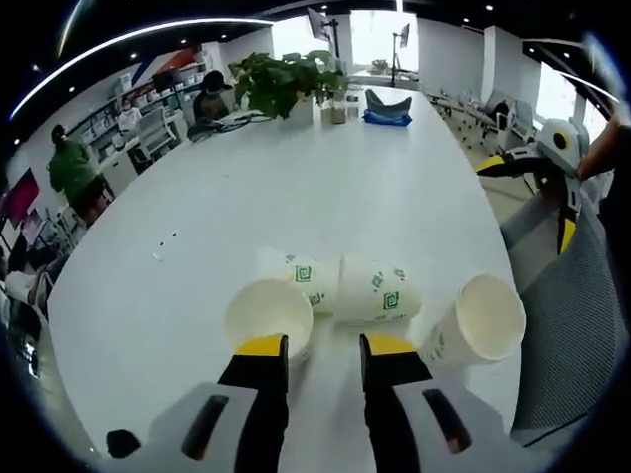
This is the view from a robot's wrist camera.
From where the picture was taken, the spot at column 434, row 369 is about 0.17 metres away.
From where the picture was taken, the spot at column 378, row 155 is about 0.48 metres away.
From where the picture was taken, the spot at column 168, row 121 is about 2.01 metres away.
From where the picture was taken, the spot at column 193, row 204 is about 0.42 metres away.
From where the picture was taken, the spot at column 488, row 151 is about 2.15 metres away.
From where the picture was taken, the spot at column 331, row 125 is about 0.66 metres away.
